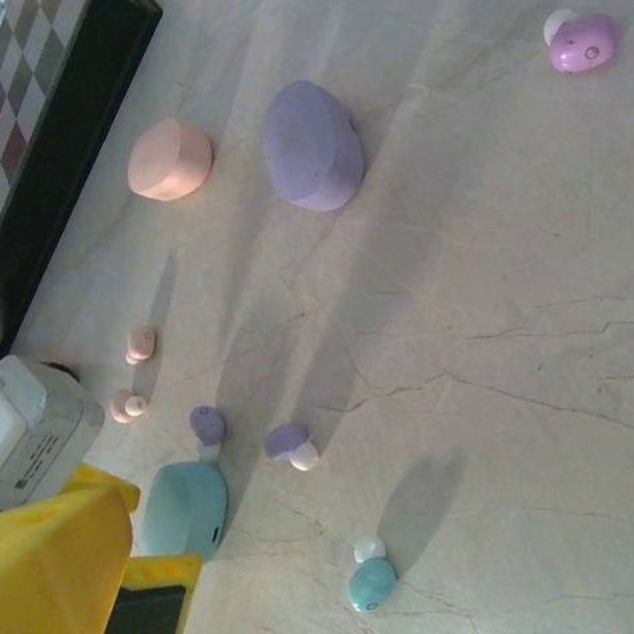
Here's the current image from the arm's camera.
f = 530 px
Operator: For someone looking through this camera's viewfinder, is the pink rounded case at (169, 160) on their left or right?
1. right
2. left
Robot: 2
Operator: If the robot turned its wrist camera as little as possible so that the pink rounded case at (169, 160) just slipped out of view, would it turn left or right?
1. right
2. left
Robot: 1
